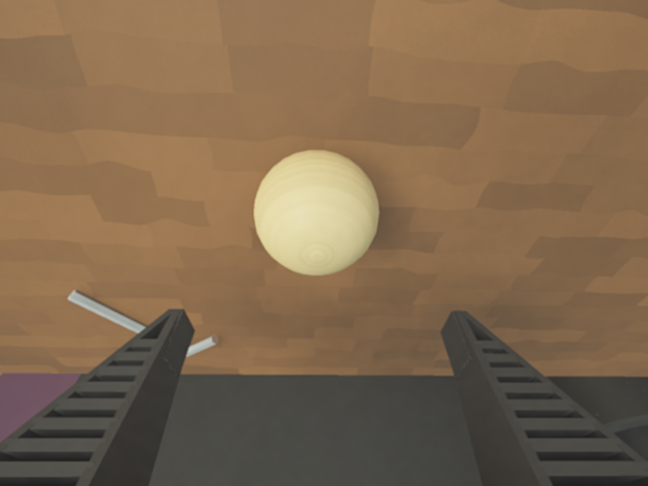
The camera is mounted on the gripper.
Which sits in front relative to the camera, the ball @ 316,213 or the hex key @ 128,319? ball
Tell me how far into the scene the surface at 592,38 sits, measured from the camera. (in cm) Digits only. 8.9
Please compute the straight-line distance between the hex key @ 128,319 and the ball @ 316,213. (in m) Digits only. 0.156
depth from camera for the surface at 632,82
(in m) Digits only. 0.097
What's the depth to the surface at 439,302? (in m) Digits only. 0.175
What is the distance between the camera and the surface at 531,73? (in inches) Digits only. 3.7
